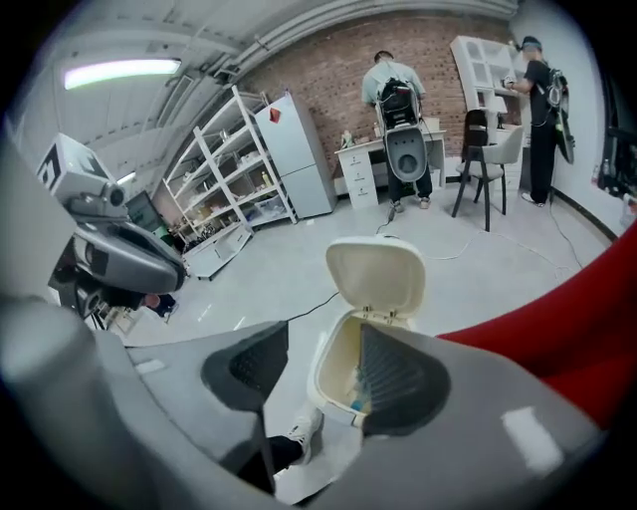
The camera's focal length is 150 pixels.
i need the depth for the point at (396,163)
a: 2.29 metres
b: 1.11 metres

b

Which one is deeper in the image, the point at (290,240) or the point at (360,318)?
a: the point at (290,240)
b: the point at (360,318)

a

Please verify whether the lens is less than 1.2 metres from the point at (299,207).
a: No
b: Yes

a

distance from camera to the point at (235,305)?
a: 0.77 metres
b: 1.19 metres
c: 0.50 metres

b

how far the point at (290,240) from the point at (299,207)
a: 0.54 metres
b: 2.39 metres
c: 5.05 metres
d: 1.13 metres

a

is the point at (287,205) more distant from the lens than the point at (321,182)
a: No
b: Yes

b

